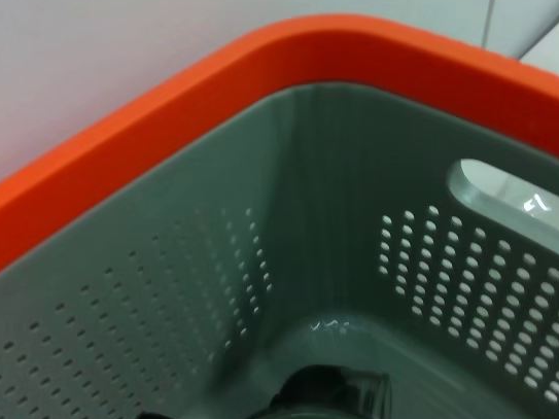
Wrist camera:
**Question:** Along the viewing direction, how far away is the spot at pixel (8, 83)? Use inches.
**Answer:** Roughly 7.3 in.

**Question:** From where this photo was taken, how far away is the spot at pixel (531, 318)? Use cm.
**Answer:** Roughly 25.7 cm.

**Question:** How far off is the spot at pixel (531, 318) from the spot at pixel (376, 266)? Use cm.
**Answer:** Roughly 7.6 cm.

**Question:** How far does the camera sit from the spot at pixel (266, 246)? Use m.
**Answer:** Roughly 0.286 m.

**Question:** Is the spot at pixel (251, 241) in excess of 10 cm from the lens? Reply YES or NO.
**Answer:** YES.

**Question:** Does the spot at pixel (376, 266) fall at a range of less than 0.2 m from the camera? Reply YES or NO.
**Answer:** NO.

